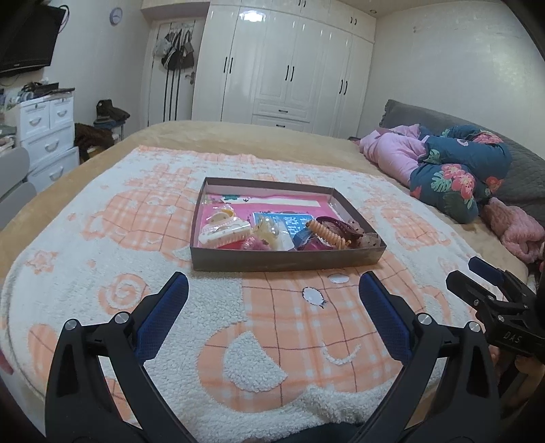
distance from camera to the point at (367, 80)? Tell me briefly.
The point at (367, 80) has a depth from the camera of 94.9 inches.
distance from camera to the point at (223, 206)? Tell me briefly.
The point at (223, 206) has a depth from the camera of 15.7 inches.
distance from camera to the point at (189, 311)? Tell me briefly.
The point at (189, 311) has a depth from the camera of 7.8 inches.
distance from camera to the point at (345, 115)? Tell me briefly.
The point at (345, 115) has a depth from the camera of 106.0 inches.
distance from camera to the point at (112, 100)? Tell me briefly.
The point at (112, 100) has a depth from the camera of 66.0 inches.
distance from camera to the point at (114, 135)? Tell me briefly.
The point at (114, 135) has a depth from the camera of 56.2 inches.
